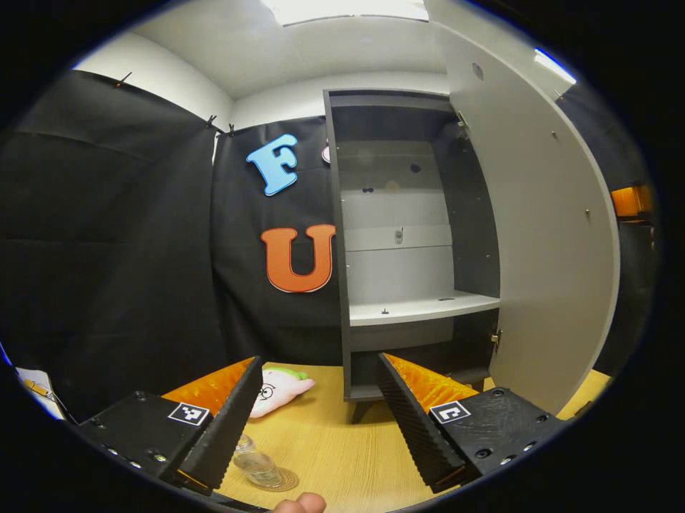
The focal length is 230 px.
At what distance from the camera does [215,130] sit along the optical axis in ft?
3.054

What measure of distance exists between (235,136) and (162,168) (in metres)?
0.471

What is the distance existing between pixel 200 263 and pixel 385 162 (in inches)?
33.71

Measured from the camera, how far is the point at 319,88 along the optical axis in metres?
1.314

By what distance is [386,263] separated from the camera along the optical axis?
68.6 cm

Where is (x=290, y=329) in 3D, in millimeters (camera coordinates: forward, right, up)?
(877, -209, -343)

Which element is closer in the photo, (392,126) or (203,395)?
(203,395)

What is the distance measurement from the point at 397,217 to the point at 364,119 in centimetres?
34.6

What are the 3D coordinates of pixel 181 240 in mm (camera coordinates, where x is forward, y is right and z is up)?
(759, -650, 76)

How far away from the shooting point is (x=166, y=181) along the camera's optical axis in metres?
0.680

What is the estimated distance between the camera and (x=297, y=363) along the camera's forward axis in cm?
87.5

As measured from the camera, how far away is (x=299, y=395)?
59.2 cm

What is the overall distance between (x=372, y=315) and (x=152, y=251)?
0.800 m

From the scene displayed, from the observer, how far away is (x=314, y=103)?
1310 mm

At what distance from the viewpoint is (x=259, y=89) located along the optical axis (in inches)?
55.37

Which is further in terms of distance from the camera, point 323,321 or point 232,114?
point 232,114

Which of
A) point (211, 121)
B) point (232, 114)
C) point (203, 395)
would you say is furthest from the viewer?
point (232, 114)

